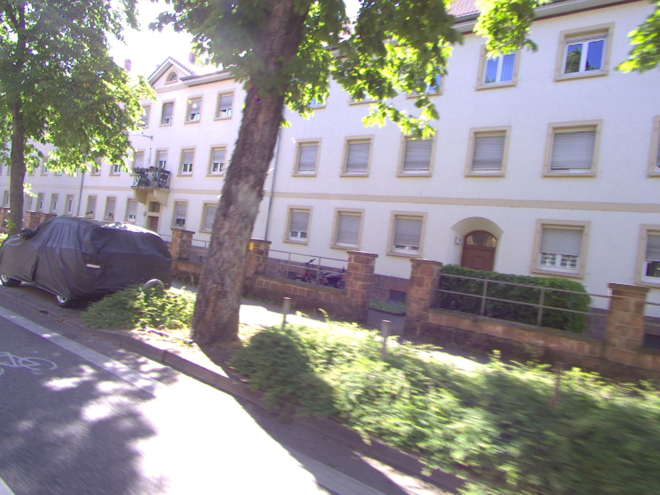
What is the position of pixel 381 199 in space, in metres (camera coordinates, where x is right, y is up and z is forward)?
(2.08, 1.87, 16.29)

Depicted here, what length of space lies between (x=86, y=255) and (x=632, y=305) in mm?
9373

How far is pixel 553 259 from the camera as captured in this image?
12.7 metres

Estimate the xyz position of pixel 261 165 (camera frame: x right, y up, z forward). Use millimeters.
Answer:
(-976, 1137, 5935)

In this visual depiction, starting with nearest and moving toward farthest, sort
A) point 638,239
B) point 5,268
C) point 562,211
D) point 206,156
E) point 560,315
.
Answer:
1. point 560,315
2. point 5,268
3. point 638,239
4. point 562,211
5. point 206,156

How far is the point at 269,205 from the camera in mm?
19897

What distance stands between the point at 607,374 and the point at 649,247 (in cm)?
688

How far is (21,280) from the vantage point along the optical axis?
8917 mm

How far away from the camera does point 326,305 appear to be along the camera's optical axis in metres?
9.90

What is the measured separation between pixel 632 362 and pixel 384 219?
34.6ft

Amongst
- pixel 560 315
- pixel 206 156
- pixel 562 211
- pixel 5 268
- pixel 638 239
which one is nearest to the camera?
pixel 560 315

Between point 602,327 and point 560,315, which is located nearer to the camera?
point 560,315

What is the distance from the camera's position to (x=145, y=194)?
2611 centimetres

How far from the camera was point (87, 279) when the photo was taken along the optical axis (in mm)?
7353

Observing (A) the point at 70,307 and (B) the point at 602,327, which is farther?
(B) the point at 602,327

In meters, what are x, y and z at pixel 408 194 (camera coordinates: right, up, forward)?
(3.02, 1.99, 15.65)

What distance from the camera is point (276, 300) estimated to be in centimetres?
1085

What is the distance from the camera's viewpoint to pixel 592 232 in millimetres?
11941

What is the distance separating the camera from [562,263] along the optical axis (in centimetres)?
1253

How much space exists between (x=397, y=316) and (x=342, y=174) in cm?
774

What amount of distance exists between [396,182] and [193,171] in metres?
13.0

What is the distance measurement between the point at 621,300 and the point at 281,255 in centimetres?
1448
